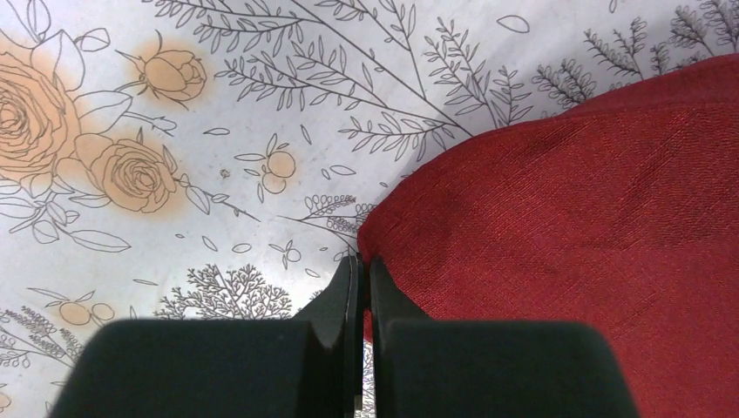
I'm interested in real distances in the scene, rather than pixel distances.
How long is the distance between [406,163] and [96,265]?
0.13 metres

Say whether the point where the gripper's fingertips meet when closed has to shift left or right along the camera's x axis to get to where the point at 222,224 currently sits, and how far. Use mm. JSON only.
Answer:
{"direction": "left", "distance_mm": 54}

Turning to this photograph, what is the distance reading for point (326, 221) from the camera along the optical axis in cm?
14.4

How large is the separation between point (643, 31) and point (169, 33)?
15.8cm

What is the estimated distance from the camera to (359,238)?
14.5 cm

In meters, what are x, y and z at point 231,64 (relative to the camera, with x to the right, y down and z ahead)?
(-0.046, -0.049, 0.121)

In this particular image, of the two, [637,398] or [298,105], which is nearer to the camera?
[298,105]

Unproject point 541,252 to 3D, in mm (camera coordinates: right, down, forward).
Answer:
(69, 16, 152)

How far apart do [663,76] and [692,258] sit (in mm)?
79

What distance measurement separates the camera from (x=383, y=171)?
0.455 ft

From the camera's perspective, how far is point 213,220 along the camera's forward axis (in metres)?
0.14

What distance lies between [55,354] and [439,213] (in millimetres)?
171

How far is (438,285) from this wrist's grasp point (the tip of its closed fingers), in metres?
0.03

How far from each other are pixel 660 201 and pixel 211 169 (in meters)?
0.17

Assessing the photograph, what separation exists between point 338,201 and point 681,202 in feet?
0.44

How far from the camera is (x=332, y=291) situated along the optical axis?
102 millimetres

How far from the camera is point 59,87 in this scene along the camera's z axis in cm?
12.0

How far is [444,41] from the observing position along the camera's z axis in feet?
0.41

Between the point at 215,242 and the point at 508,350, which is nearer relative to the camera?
the point at 508,350

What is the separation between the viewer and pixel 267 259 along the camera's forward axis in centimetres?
14.8

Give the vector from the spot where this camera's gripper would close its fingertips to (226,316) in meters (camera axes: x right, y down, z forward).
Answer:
(-0.059, 0.025, 0.007)

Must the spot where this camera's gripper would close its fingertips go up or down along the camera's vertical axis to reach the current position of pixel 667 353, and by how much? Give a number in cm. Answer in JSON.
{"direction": "down", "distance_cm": 4.9}

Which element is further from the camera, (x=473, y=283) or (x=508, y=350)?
(x=473, y=283)

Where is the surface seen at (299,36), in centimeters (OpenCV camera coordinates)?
(-2.3, -5.7, 12.0)

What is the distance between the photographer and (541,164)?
0.454 feet

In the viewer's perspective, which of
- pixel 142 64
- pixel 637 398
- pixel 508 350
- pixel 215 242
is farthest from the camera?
pixel 637 398

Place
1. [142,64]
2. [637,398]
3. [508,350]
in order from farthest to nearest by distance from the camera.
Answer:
1. [637,398]
2. [142,64]
3. [508,350]
